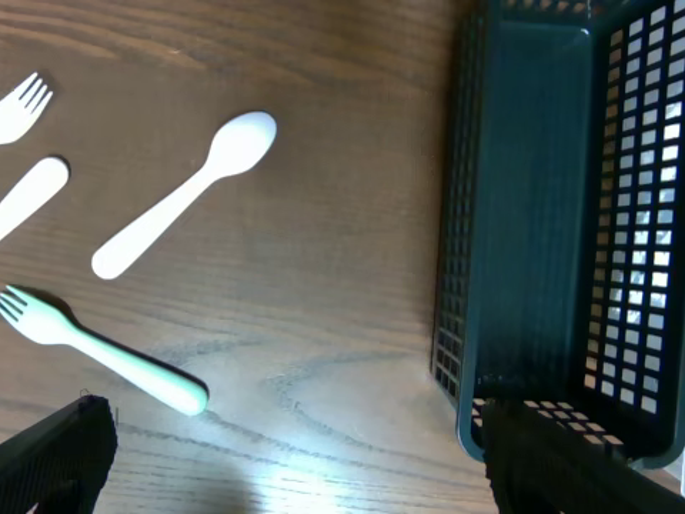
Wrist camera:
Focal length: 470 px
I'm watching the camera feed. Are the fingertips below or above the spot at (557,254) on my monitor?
below
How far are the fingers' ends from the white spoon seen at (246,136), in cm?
about 25.0 cm
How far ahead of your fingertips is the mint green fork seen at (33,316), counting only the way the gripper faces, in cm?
about 18.9 cm
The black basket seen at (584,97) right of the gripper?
yes
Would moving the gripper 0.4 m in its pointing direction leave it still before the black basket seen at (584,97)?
no
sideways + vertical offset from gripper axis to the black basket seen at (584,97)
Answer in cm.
20.9 cm right, 3.0 cm up
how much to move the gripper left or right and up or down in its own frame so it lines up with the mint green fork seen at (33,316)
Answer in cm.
17.3 cm left, 9.9 cm down
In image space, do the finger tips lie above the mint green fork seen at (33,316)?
no
